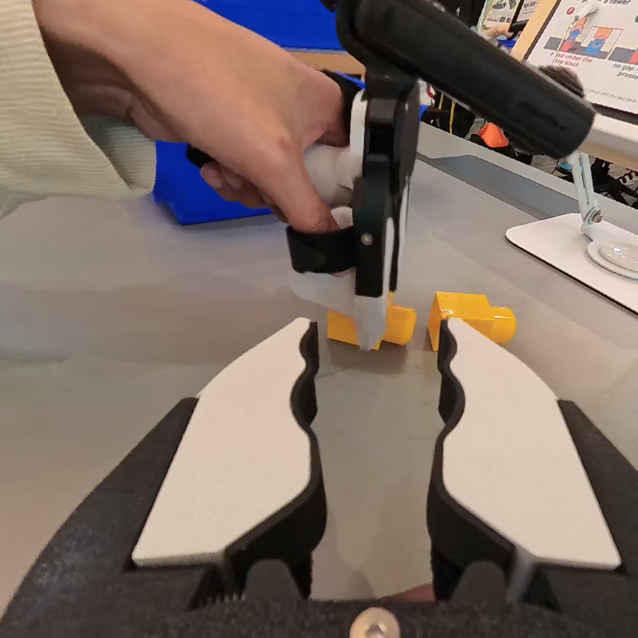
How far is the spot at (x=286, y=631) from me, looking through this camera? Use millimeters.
About 48 millimeters.

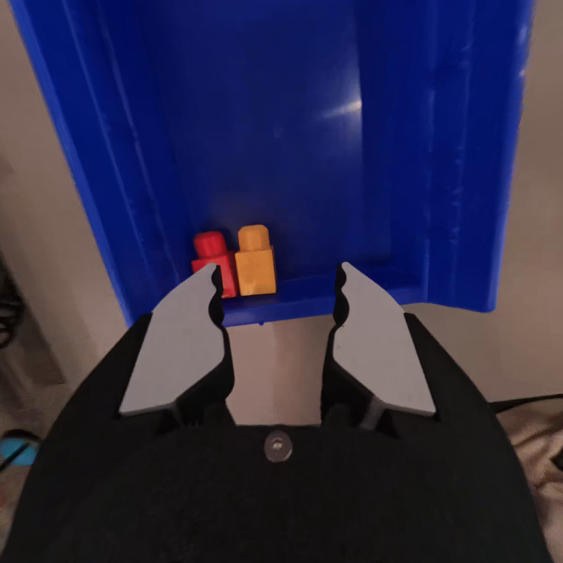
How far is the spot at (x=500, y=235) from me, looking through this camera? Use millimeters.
About 125 millimeters.

